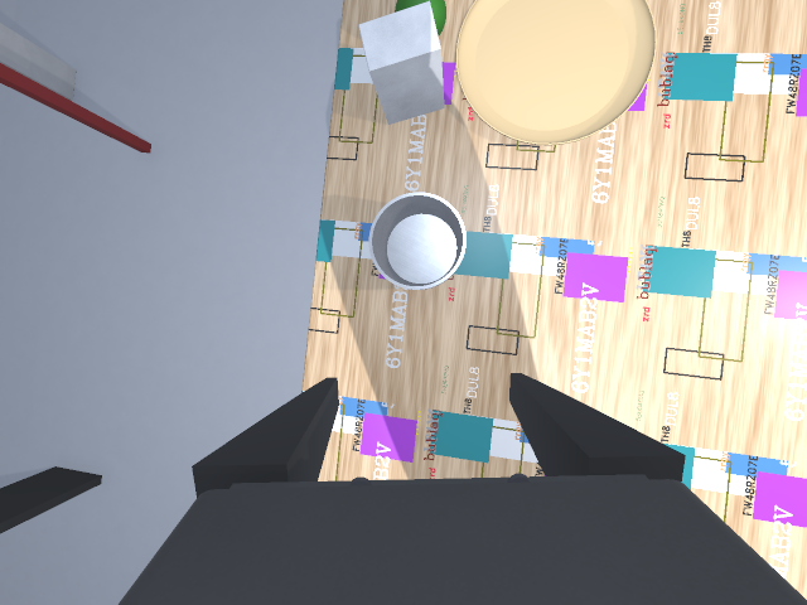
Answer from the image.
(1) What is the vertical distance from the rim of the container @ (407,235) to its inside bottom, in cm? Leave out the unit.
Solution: 5
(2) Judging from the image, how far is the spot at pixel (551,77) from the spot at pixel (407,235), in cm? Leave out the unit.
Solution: 24
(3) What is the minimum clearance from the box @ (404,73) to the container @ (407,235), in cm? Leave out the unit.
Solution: 11
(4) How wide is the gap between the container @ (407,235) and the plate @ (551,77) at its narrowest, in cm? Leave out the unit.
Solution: 11
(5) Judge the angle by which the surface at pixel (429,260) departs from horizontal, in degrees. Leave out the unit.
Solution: 0
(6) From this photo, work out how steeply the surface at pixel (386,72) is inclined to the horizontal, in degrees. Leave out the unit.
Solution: 89
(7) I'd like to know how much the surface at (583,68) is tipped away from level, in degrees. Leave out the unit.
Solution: 0
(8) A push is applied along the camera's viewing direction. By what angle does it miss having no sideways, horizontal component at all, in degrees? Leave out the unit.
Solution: 8
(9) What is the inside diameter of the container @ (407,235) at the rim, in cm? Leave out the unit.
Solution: 10
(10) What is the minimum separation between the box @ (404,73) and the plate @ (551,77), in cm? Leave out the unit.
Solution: 2
